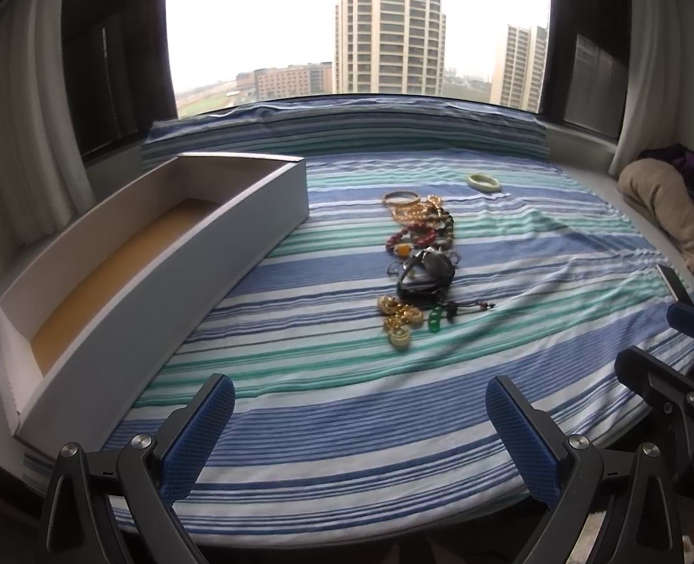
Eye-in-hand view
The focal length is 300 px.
What's the distance to the spot at pixel 472,377 from the camera position? (in millimetres) 260
How far would I have to move to get from the spot at pixel 472,377 to the spot at pixel 242,59 in a straight line? (in millimetres) 941
The spot at pixel 197,504 closer than 100 mm to the lens? True or false? false
